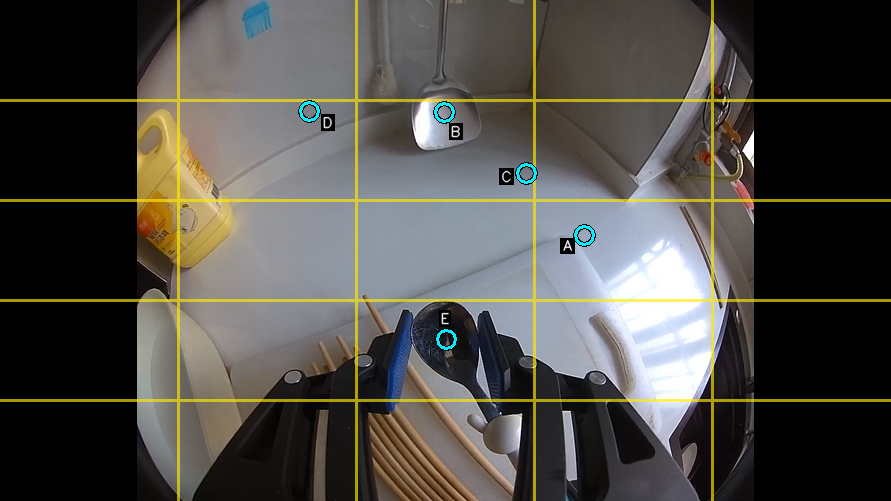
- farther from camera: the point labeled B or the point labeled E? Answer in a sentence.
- I'd go with the point labeled B.
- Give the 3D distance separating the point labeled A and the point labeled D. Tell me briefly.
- Somewhere around 38.0 cm.
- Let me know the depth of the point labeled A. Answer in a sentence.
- The depth is 24.2 cm.
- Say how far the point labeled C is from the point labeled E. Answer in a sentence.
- I get 25.5 cm.
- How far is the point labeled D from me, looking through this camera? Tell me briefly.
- 23.0 cm.
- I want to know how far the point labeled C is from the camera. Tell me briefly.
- Maybe 28.4 cm.
